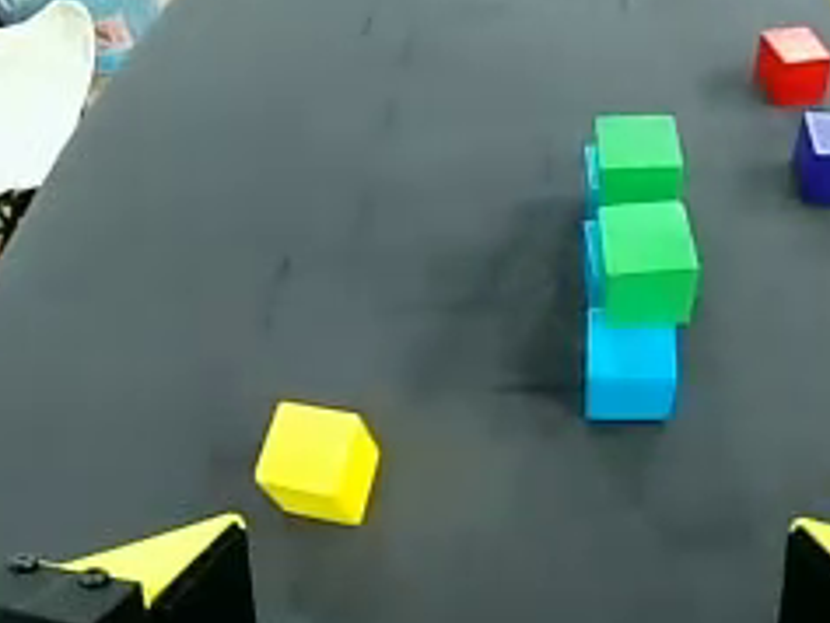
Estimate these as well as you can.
<question>If the robot exchanged the positions of the red cube located at 796,61 and the green cube located at 646,243, would the red cube located at 796,61 appear on the right or left of the green cube located at 646,243?
a: left
b: right</question>
<answer>a</answer>
<question>If someone wrongly assumed the yellow cube located at 320,453 and the red cube located at 796,61 were equally far from the camera, would they overestimate or underestimate how big the red cube located at 796,61 is compared with the yellow cube located at 320,453?
a: underestimate
b: overestimate</question>
<answer>a</answer>
<question>Which side of the frame, right or left, holds the green cube located at 646,243?
a: left
b: right</question>
<answer>b</answer>
<question>Suppose a camera move to centre the blue cube located at 632,358 is too small. Which side of centre will the blue cube located at 632,358 still be on, left or right?
a: right
b: left</question>
<answer>a</answer>
<question>To crop the yellow cube located at 320,453 out of the photo while keeping the blue cube located at 632,358, which edge should you trim from: bottom or top?
a: top
b: bottom</question>
<answer>b</answer>
<question>If I poke the red cube located at 796,61 on its left side, will it slide toward the centre of the photo?
a: yes
b: no</question>
<answer>b</answer>
